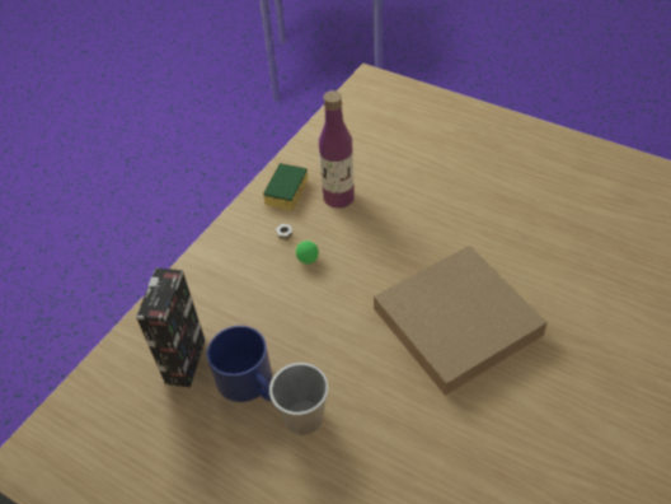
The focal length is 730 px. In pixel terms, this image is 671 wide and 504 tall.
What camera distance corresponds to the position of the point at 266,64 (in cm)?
288.0

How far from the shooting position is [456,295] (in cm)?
115.6

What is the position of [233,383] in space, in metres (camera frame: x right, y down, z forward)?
(-0.147, 0.190, 1.051)

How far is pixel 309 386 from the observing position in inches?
41.66

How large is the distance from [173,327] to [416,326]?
36.6 centimetres

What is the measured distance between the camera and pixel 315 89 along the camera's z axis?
2758 mm

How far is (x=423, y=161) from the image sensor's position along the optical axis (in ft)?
4.66

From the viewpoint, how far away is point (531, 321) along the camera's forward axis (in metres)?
1.12

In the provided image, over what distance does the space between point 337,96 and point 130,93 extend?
181.6 centimetres

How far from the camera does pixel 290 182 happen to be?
135.2 cm

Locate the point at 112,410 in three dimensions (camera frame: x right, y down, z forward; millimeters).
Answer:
(-333, 236, 1093)

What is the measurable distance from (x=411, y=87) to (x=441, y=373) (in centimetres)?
74.1

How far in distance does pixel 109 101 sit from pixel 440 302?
2016 mm

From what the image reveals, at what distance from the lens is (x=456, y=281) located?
1.18 meters

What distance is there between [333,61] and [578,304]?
193.3 centimetres

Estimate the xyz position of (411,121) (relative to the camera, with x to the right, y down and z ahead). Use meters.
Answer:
(0.157, -0.269, 1.500)

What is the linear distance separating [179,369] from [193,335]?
58 mm

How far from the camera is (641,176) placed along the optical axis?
1365 mm
